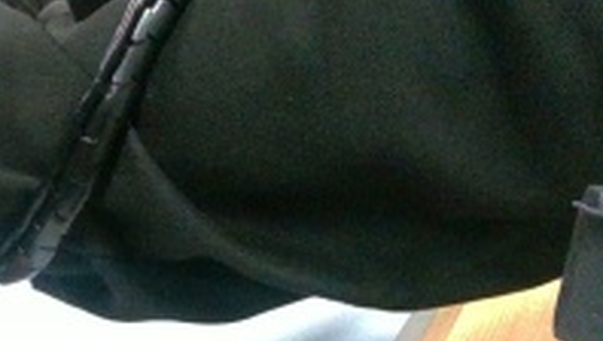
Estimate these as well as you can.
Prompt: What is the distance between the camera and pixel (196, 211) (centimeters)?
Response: 17.2

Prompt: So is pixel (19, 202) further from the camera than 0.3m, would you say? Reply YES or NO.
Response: NO

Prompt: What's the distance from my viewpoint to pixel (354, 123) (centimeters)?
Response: 15.7

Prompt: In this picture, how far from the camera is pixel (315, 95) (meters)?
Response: 0.159

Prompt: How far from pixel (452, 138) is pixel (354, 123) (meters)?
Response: 0.021

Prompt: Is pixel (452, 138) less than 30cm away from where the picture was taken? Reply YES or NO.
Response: YES

